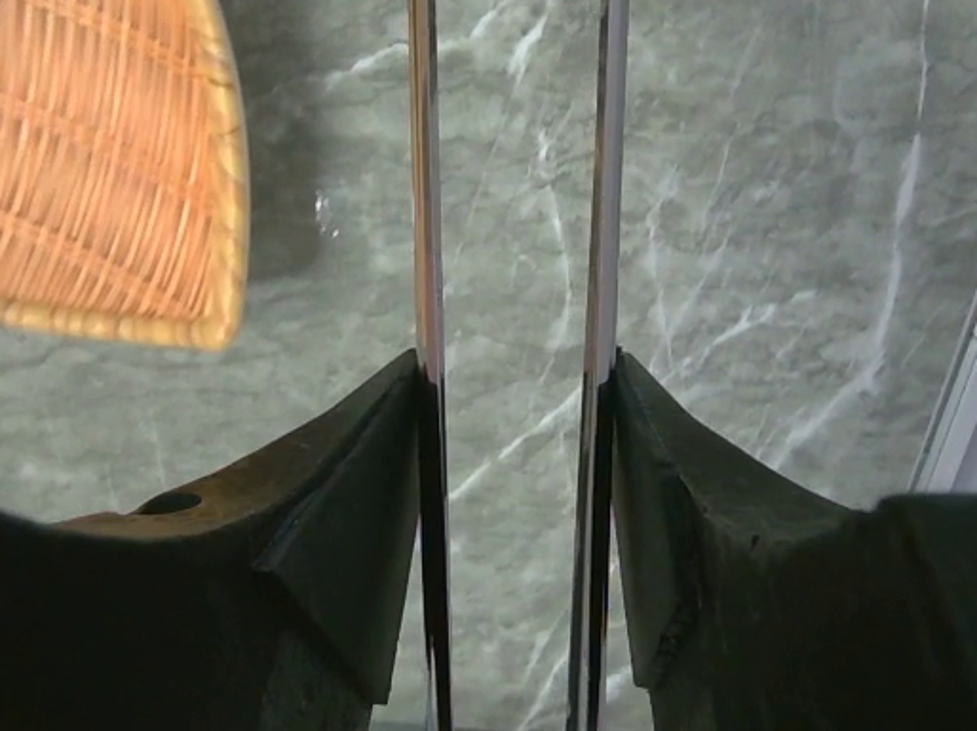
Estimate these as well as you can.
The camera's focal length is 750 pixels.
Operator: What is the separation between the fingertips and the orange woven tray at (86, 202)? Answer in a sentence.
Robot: It measures 0.19 m.
